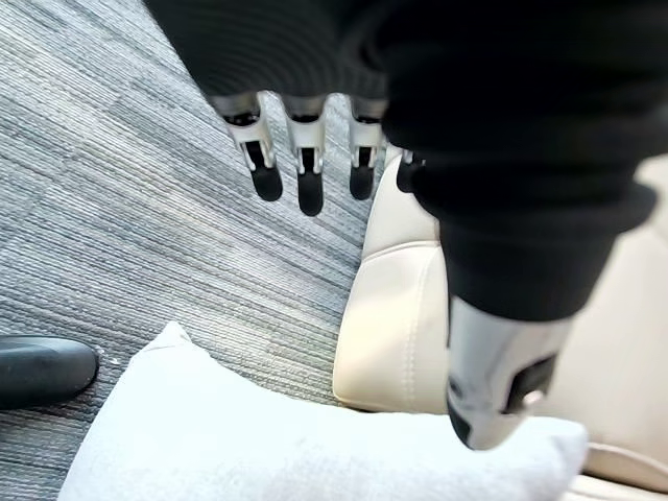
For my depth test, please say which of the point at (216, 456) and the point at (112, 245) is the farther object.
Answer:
point at (112, 245)
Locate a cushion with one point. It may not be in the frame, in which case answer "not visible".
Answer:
(262, 437)
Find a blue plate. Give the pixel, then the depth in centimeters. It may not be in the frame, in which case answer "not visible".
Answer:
not visible
